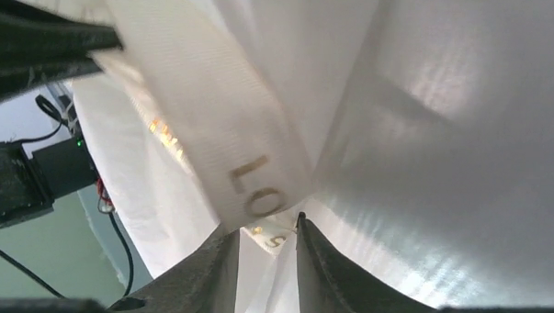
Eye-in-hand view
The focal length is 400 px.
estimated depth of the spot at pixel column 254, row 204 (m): 0.129
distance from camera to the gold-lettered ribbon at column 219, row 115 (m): 0.129
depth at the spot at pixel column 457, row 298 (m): 0.119
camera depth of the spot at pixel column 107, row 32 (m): 0.138
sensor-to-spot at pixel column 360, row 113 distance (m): 0.122
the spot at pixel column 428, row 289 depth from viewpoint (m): 0.127
